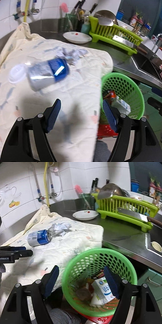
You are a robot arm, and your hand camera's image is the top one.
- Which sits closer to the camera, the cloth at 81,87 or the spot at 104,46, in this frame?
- the cloth at 81,87
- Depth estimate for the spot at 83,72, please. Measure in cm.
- roughly 26.8 cm
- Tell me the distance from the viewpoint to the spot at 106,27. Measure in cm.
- roughly 38.2 cm
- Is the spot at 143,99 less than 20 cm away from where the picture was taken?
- no
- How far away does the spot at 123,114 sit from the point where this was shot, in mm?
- roughly 74 mm
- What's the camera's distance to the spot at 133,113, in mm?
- roughly 306 mm
